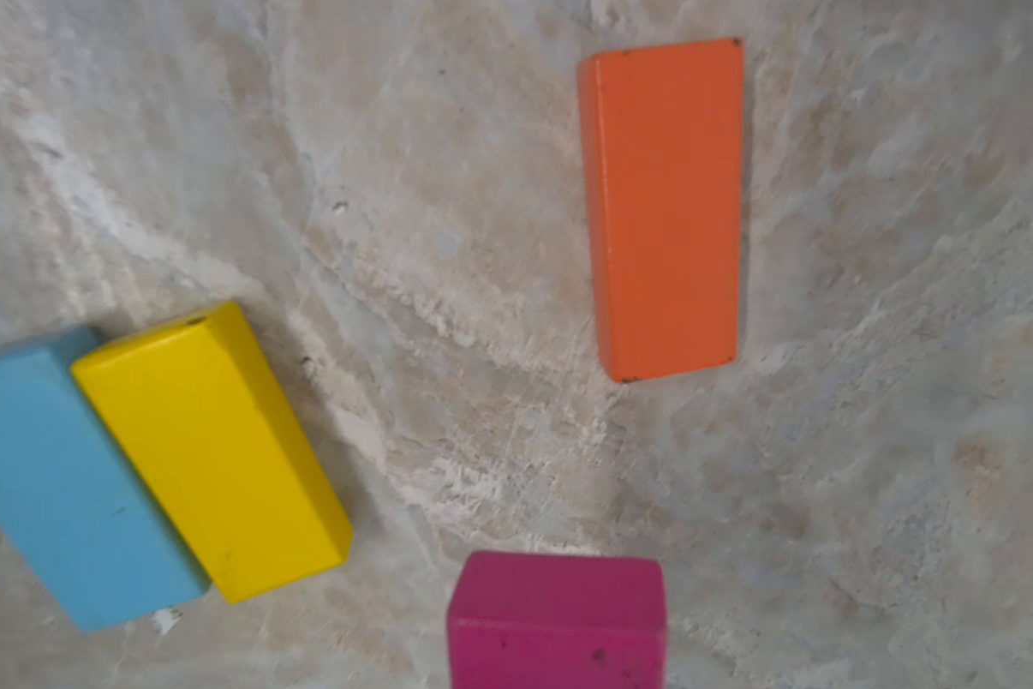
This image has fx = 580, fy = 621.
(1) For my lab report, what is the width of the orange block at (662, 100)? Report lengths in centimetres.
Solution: 3.3 cm.
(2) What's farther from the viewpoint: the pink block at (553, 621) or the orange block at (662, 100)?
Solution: The orange block.
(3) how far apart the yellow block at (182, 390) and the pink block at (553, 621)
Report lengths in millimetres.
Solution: 92 mm.
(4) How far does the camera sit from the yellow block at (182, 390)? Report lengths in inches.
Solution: 4.5 in.
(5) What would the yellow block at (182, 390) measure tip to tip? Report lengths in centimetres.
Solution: 5.8 cm.
